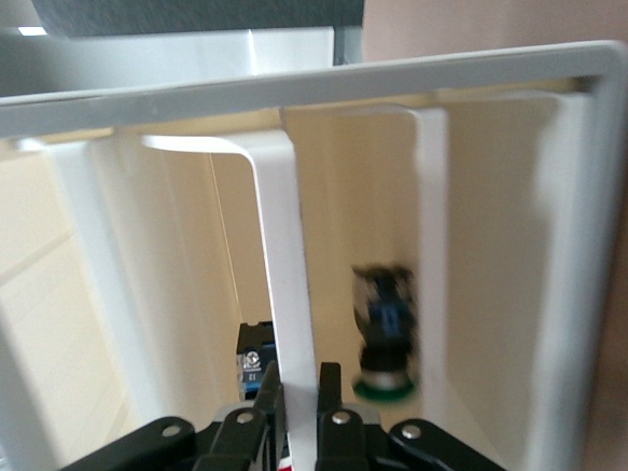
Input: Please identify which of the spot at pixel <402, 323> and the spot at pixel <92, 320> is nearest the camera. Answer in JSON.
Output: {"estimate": "spot at pixel <402, 323>"}
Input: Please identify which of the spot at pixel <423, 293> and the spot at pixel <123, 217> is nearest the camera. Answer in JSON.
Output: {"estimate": "spot at pixel <123, 217>"}
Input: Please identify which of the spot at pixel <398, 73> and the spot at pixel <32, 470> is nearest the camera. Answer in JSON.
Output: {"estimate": "spot at pixel <398, 73>"}
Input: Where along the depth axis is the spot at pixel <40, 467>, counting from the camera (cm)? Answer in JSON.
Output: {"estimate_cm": 19.9}
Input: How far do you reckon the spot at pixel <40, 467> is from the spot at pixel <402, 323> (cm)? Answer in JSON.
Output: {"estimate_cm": 19.0}
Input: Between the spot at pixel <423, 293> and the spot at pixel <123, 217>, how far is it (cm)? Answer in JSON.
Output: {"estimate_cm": 13.4}
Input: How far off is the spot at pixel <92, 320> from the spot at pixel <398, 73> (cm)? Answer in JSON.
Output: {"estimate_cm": 24.2}
